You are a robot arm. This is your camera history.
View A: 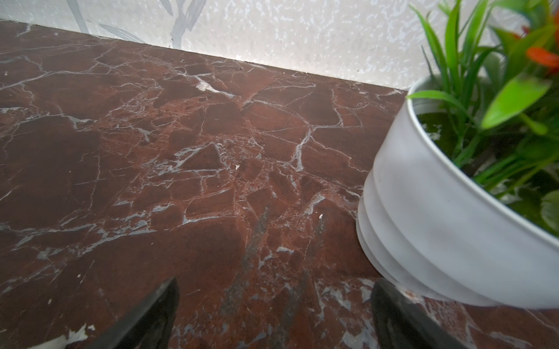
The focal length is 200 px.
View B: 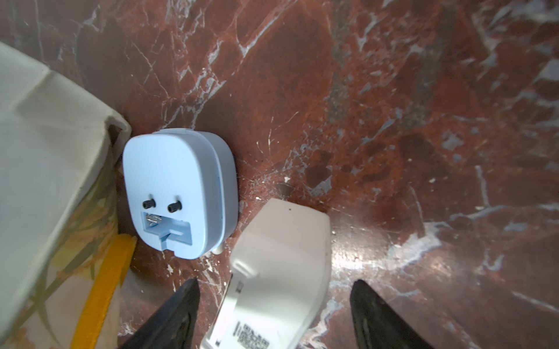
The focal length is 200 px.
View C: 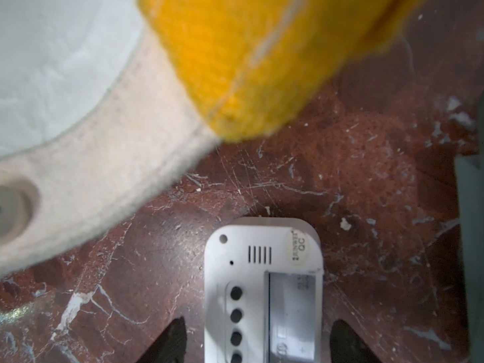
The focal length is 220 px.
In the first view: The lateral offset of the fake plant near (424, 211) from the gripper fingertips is 0.074 m right.
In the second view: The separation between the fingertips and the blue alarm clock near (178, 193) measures 0.088 m.
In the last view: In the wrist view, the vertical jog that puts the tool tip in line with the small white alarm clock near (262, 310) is 0.001 m up.
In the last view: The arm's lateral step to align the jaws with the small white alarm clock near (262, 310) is 0.002 m right.
